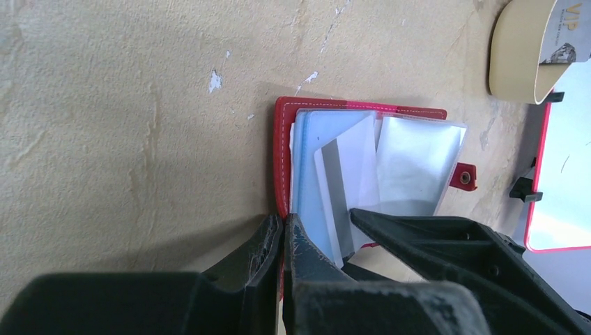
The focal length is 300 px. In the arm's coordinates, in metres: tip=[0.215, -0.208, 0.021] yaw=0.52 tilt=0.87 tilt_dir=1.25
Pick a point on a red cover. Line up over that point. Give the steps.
Red cover: pixel (288, 104)
Spot straight below the gripper: (267, 211)
Error right in the picture: about 0.008 m
Error up in the picture: about 0.056 m
Picture right, in the arm's axes = (cos(yaw), sin(yaw)) = (cos(0.52), sin(0.52)) = (0.868, 0.497)
Picture up, in the arm's axes = (-sin(yaw), cos(yaw)) = (-0.497, 0.868)
Move = error right * picture right + error up * picture up = 0.008 * (0.868, 0.497) + 0.056 * (-0.497, 0.868) = (-0.021, 0.053) m
New position = tip + move = (0.215, -0.208) + (-0.021, 0.053) = (0.194, -0.155) m
Length of the move = sqrt((-0.021)^2 + 0.053^2) = 0.057 m
Already lined up (within 0.02 m)? 0.057 >= 0.02, so no
